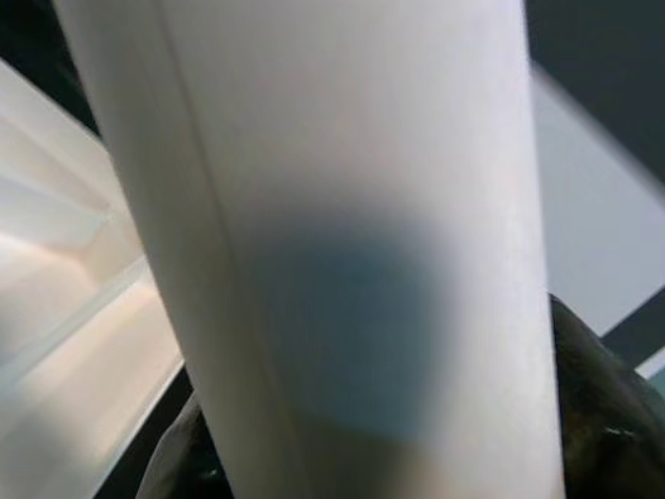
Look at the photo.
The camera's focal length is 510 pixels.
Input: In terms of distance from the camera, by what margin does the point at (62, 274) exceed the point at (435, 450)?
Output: By about 18.2 centimeters.
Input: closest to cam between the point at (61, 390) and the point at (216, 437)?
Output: It looks like the point at (216, 437) is nearer.
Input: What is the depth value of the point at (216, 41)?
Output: Depth: 5.0 centimeters.
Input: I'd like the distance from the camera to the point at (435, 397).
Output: It's 5.2 centimeters away.
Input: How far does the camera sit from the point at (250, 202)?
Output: Its depth is about 5.3 centimeters.
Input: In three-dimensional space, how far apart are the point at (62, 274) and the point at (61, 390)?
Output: I get 6.3 centimeters.
